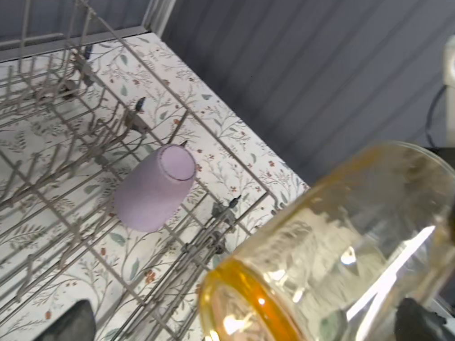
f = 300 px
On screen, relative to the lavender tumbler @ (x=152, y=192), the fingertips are lower.
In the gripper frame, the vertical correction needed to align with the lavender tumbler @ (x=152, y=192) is 12 centimeters down.
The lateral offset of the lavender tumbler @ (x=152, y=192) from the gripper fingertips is 10 centimeters left.
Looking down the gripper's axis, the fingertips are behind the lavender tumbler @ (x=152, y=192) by 22 centimeters.
